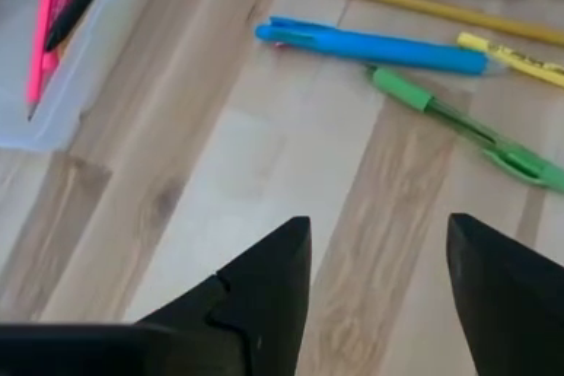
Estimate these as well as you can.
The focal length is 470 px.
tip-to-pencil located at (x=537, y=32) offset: Right 10.5cm, up 2.9cm, forward 18.7cm
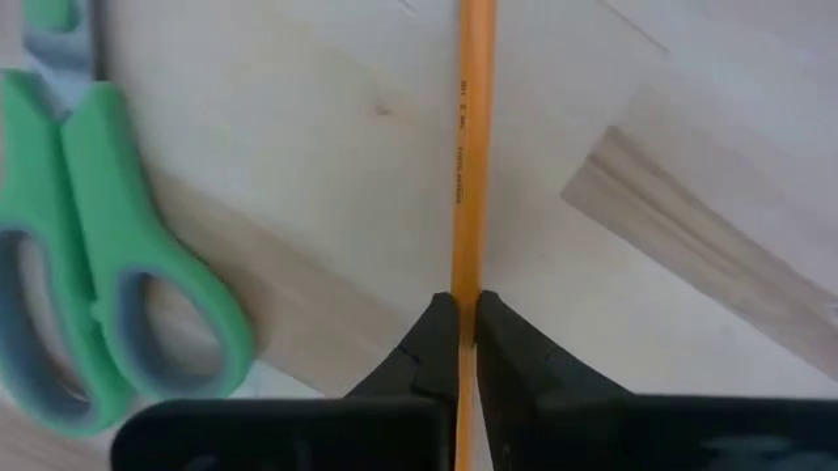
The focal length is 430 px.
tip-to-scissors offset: Left 10.1cm, up 2.4cm, forward 1.1cm
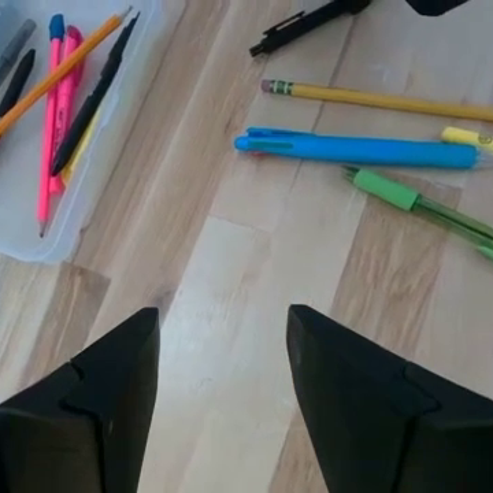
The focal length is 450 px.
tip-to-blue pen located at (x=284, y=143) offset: Right 4.9cm, up 2.5cm, forward 17.8cm
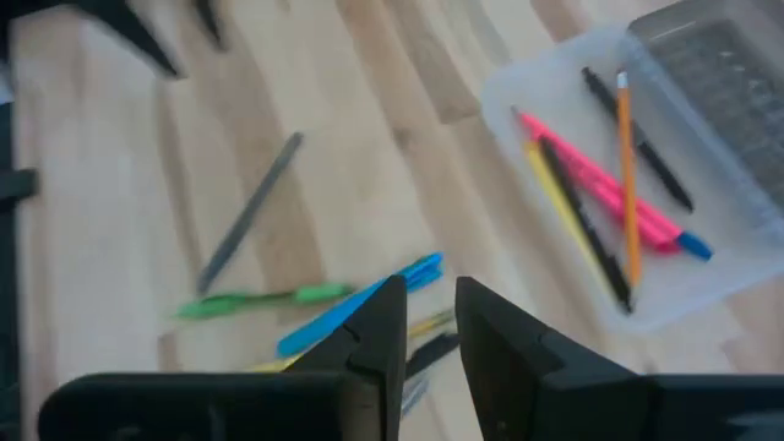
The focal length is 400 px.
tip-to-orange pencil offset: Right 17.7cm, up 3.7cm, forward 23.8cm
